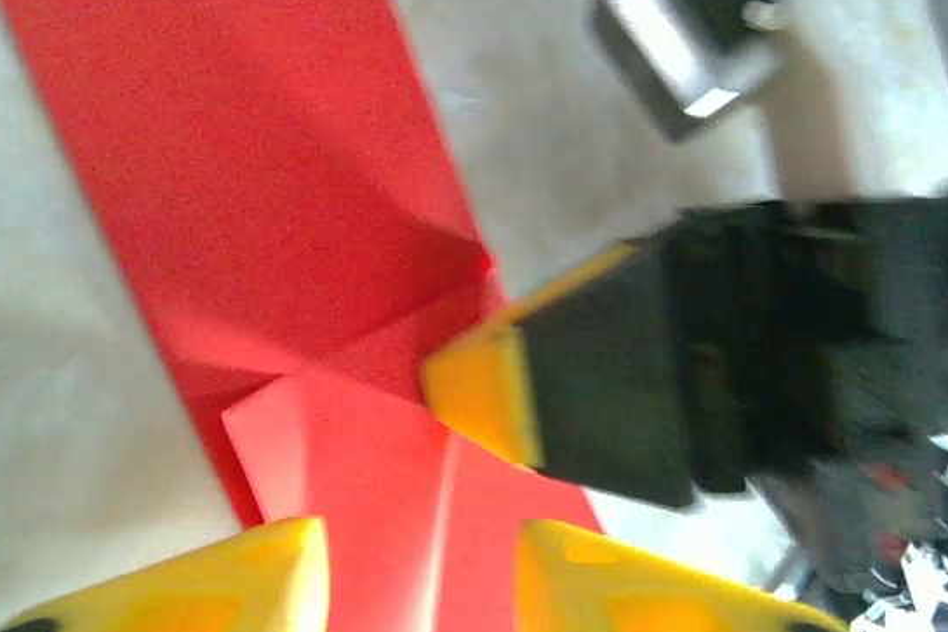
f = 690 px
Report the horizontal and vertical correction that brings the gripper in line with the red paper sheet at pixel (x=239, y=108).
It needs 4.3cm to the left and 4.2cm up.
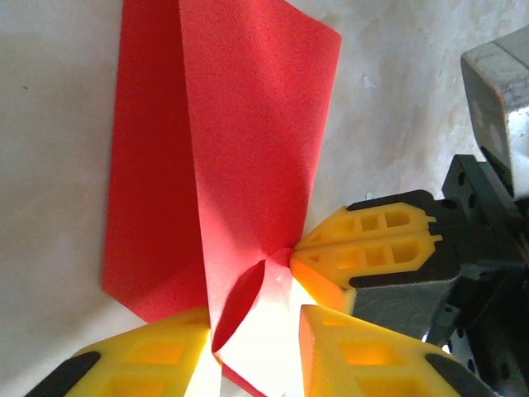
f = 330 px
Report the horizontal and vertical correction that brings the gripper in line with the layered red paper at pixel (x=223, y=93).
It needs 1.2cm to the left and 5.7cm up.
